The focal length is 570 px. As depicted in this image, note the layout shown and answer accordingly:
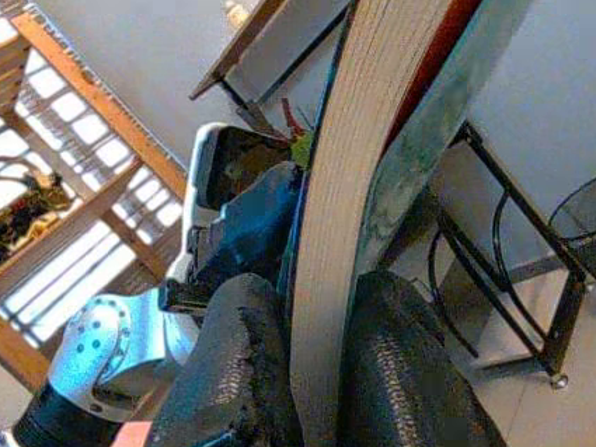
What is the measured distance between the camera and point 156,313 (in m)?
0.288

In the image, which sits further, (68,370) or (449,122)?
(68,370)

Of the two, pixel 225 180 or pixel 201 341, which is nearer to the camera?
pixel 201 341

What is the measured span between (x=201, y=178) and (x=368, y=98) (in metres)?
0.205

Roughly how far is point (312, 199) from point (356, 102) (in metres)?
0.012

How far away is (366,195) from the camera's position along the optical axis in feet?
0.226

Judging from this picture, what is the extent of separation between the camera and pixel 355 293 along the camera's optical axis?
3.09 inches

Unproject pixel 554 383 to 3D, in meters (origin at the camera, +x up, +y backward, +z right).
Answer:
(-0.341, -1.224, 0.545)

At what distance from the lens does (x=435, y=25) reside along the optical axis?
66mm

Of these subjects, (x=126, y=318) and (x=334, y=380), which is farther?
(x=126, y=318)

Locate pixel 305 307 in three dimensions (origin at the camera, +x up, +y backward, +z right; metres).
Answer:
(-0.011, -0.072, 0.001)

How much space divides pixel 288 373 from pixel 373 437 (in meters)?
0.013

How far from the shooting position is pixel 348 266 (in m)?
0.071

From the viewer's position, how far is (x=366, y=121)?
0.067 m

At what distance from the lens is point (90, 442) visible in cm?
30.6

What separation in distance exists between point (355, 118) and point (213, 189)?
0.204 m

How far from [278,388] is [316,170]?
0.085ft

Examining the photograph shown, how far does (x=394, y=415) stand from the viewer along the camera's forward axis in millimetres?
61

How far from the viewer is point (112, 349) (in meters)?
0.291

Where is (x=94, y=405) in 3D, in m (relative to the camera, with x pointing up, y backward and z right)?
(-0.100, -0.300, -0.111)
